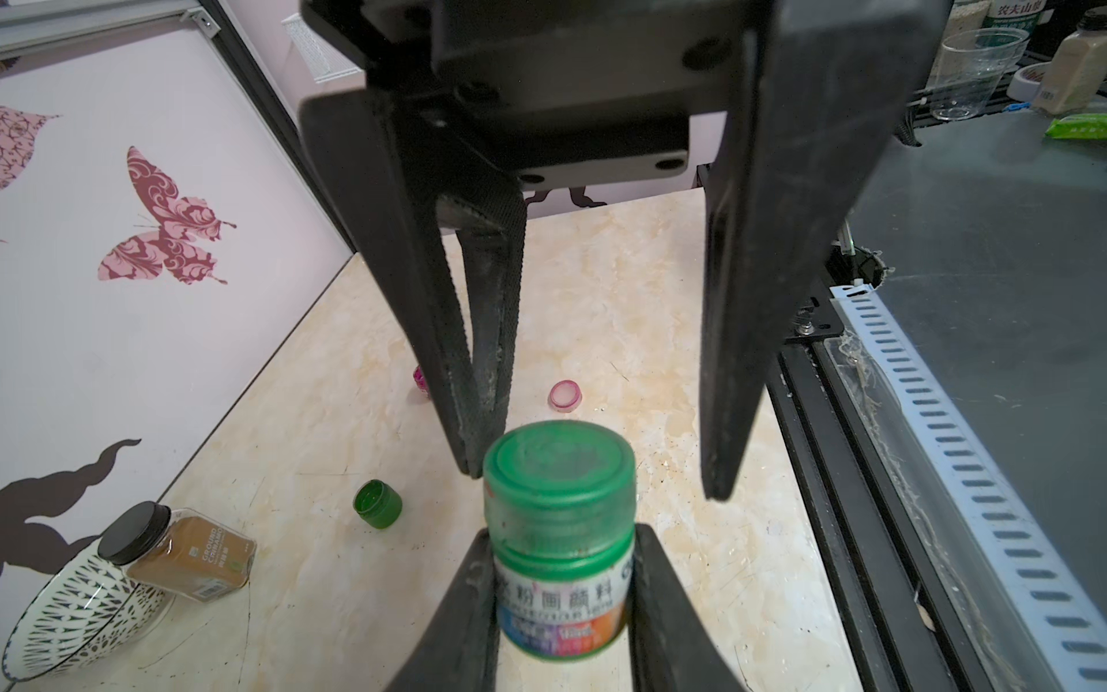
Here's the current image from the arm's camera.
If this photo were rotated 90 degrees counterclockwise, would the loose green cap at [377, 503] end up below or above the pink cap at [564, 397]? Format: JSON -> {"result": "below"}
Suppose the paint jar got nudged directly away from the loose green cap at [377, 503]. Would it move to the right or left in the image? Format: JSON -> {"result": "right"}
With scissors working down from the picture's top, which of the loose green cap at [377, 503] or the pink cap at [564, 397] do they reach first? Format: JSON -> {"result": "the pink cap"}
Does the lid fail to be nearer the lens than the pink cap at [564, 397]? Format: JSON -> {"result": "no"}
